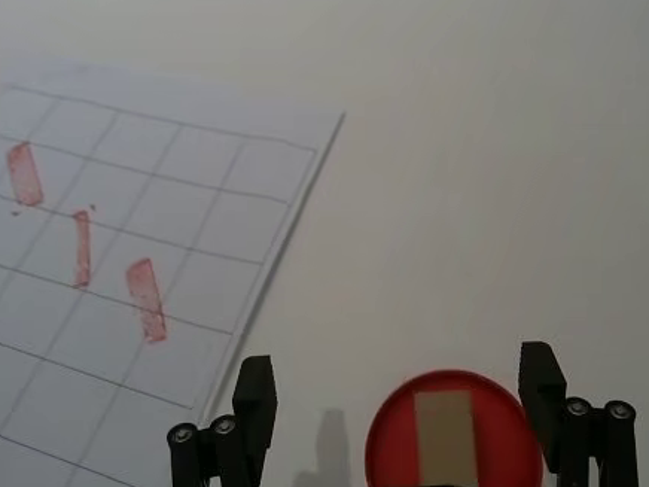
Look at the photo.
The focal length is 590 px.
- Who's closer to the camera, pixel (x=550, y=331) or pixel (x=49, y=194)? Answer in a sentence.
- In the depth comparison of pixel (x=550, y=331) and pixel (x=49, y=194), the closer one is pixel (x=550, y=331).
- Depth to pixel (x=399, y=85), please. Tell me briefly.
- The camera's distance to pixel (x=399, y=85) comes out to 11.6 inches.
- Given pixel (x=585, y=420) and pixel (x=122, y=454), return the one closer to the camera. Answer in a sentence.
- Of pixel (x=585, y=420) and pixel (x=122, y=454), nearest the camera position is pixel (x=585, y=420).
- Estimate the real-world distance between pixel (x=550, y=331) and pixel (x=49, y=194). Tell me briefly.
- The distance of pixel (x=550, y=331) from pixel (x=49, y=194) is about 9.8 inches.
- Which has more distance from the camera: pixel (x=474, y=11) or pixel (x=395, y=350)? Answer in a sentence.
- Of pixel (x=395, y=350) and pixel (x=474, y=11), the more remote from the camera is pixel (x=474, y=11).
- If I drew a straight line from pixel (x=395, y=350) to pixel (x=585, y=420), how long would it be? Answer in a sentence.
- Pixel (x=585, y=420) lies at a distance from pixel (x=395, y=350) of about 4.1 inches.
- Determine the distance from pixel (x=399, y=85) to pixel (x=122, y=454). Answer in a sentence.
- The segment joining pixel (x=399, y=85) and pixel (x=122, y=454) has a length of 8.2 inches.
